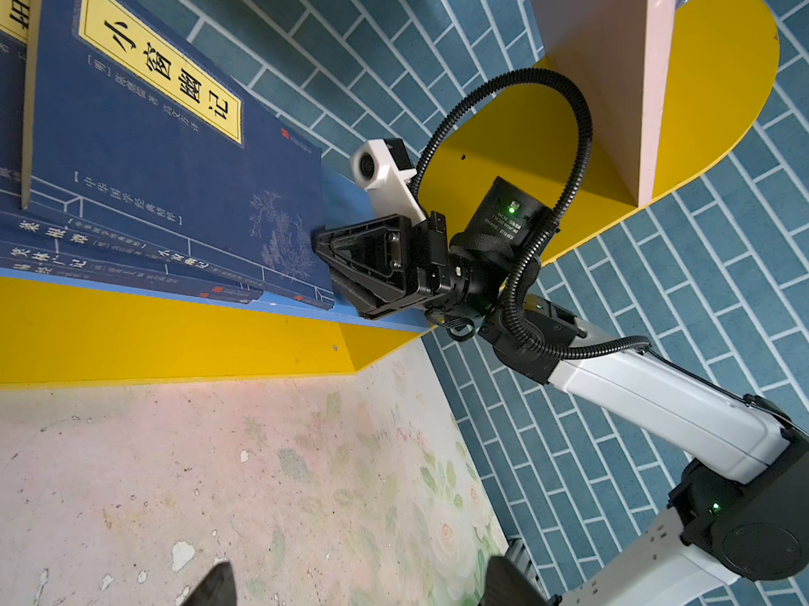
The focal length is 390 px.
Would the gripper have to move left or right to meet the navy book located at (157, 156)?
Confirmed: left.
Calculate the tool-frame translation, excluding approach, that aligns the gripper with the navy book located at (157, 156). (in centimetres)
The gripper should go 10.3 cm left and 7.8 cm up.
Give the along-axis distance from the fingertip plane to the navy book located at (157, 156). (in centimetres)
About 16.5 cm.
